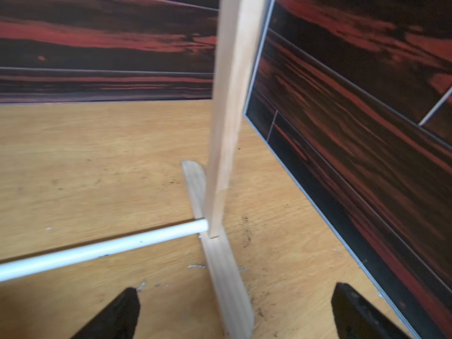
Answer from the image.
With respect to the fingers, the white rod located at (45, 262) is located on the left.
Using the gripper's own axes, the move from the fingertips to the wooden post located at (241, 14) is four millimetres to the right, one hundred twelve millimetres up and sixty-two millimetres forward.
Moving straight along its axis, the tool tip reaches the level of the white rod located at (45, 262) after sixty-five millimetres.
